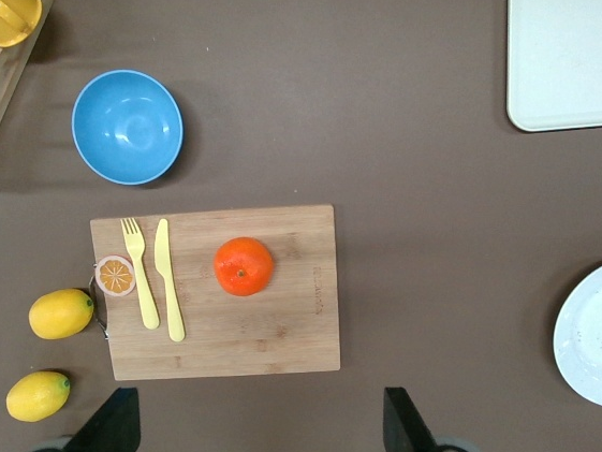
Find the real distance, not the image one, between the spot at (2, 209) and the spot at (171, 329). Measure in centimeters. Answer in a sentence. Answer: The distance separating the spot at (2, 209) and the spot at (171, 329) is roughly 28.7 centimetres.
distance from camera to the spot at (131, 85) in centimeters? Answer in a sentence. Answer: The z-distance from the camera to the spot at (131, 85) is 50.7 centimetres.
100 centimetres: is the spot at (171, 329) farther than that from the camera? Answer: No.
